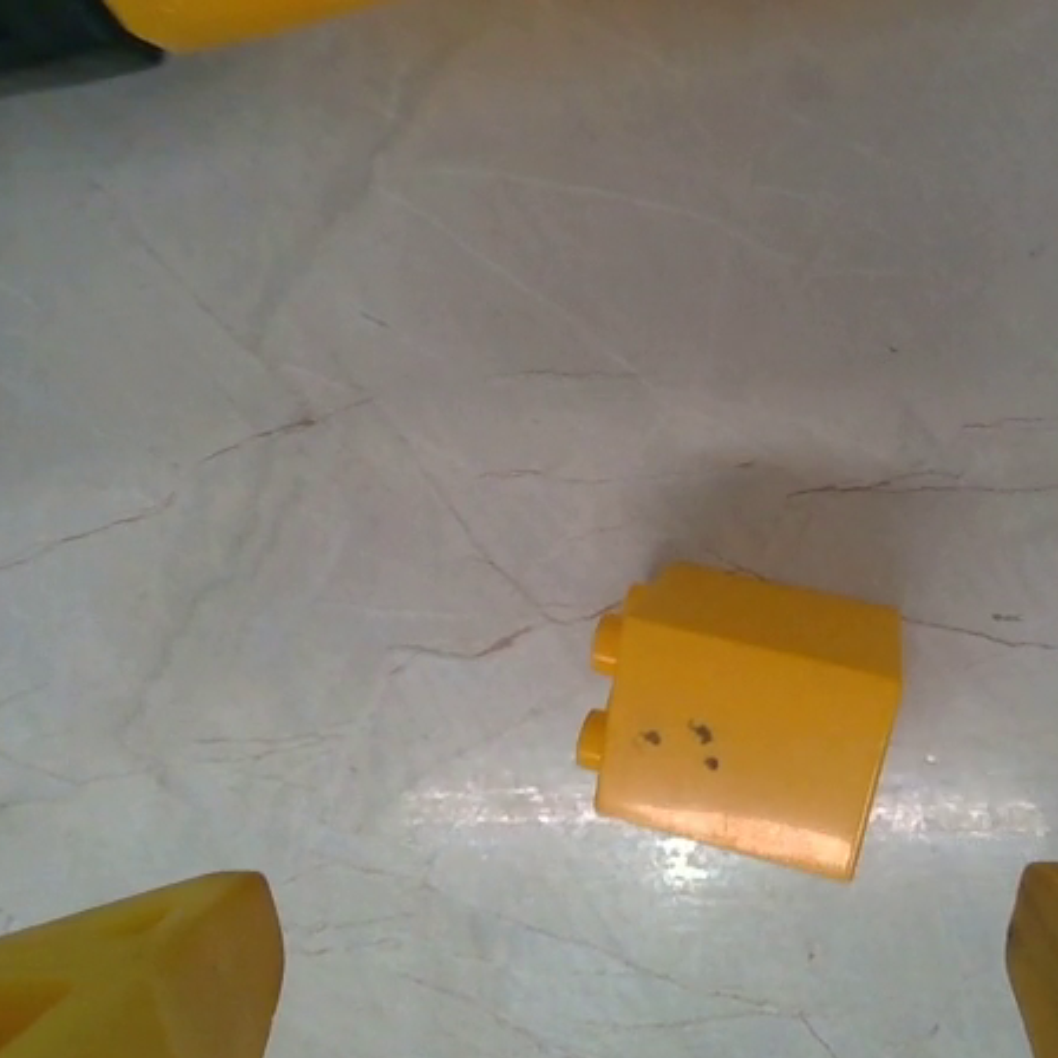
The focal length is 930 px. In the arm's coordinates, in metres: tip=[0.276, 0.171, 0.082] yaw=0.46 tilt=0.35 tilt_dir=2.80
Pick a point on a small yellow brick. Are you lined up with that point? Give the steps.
Small yellow brick: pixel (752, 716)
Spot straight below the gripper: (709, 763)
Offset right in the picture ~ 0.006 m
Offset up in the picture ~ 0.007 m
Picture right, in the arm's axes = (cos(yaw), sin(yaw)) = (cos(0.46), sin(0.46)) = (0.896, 0.444)
Picture up, in the arm's axes = (-sin(yaw), cos(yaw)) = (-0.444, 0.896)
Move = offset right * picture right + offset up * picture up = 0.006 * (0.896, 0.444) + 0.007 * (-0.444, 0.896) = (0.002, 0.009) m
Target = tip + move = (0.276, 0.171) + (0.002, 0.009) = (0.278, 0.180) m
Length of the move = sqrt(0.002**2 + 0.009**2) = 0.009 m
Lined up (within 0.02 m)? 0.009 < 0.02, so yes
